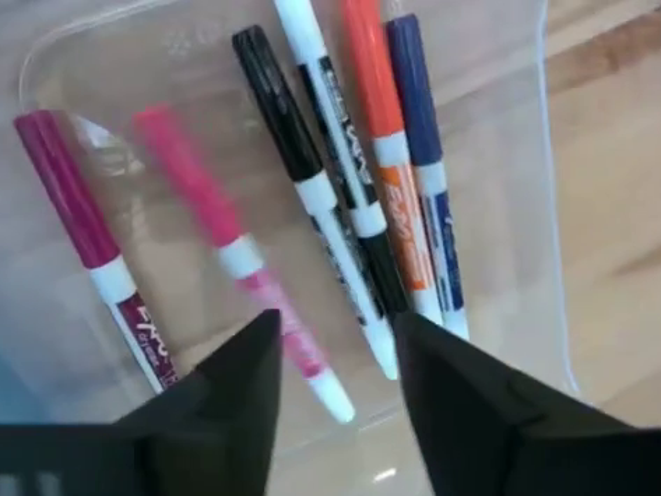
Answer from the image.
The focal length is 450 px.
lateral correction for the blue marker at (403, 28): Right.
the pink marker at (166, 140) side relative to gripper (left/right): Left.
forward TCP travel left to the blue marker at (403, 28): 0.06 m.
